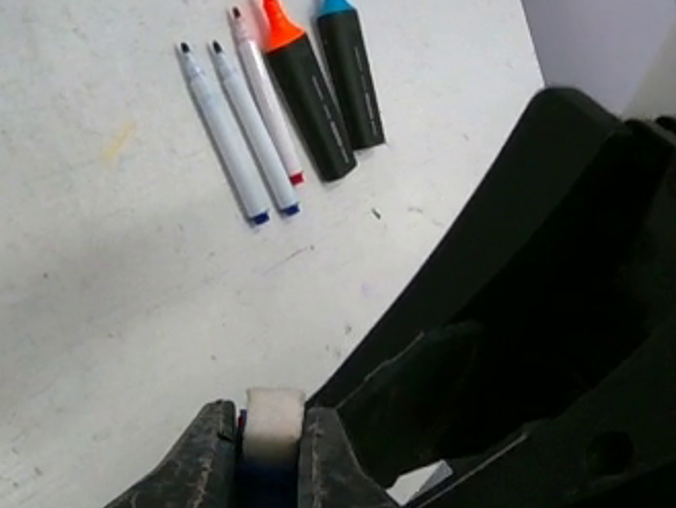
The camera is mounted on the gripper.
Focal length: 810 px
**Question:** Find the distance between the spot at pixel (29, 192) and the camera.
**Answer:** 29.8 cm.

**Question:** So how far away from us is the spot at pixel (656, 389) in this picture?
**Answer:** 14.0 cm.

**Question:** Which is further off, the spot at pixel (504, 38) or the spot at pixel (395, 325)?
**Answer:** The spot at pixel (504, 38).

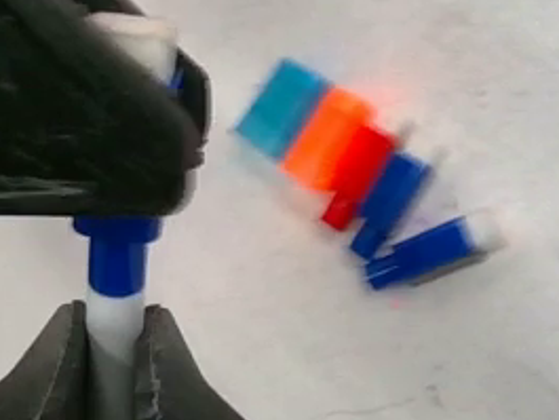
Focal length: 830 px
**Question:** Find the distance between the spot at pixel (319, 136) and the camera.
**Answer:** 26.1 cm.

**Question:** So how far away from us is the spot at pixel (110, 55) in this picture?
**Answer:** 10.2 cm.

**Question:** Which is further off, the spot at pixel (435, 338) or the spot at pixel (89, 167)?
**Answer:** The spot at pixel (435, 338).

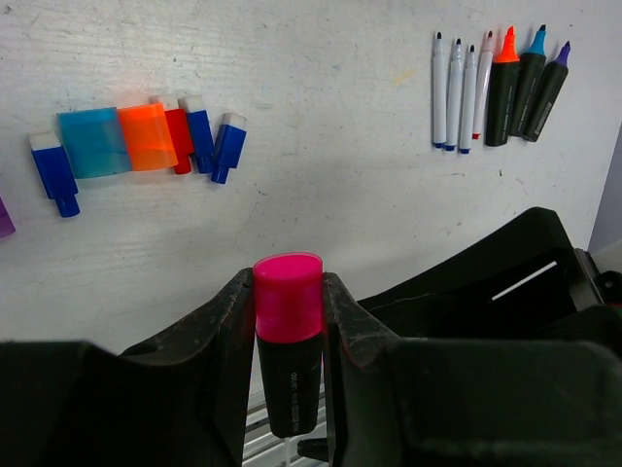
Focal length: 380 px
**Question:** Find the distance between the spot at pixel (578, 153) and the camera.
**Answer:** 47.2 cm.

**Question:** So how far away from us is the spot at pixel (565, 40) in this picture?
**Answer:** 38.7 cm.

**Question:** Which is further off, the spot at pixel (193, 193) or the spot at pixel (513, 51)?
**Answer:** The spot at pixel (513, 51).

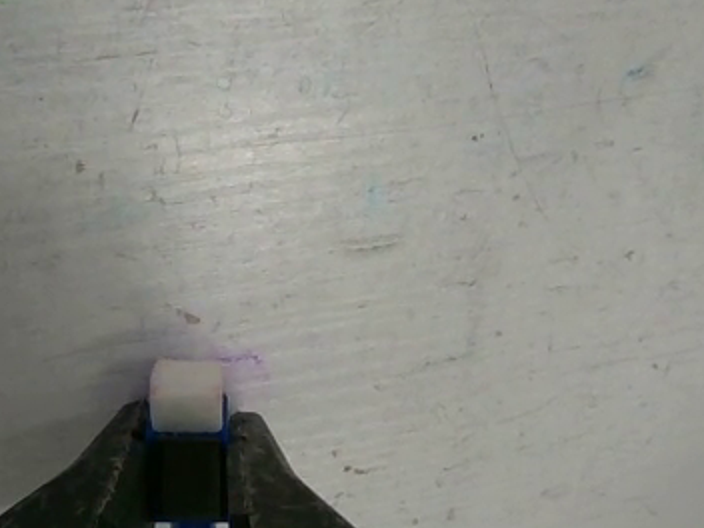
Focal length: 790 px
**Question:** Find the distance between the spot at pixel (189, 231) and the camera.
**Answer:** 13.3 cm.

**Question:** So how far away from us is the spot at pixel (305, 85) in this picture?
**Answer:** 13.2 cm.

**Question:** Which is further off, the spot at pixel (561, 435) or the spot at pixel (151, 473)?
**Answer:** The spot at pixel (561, 435).

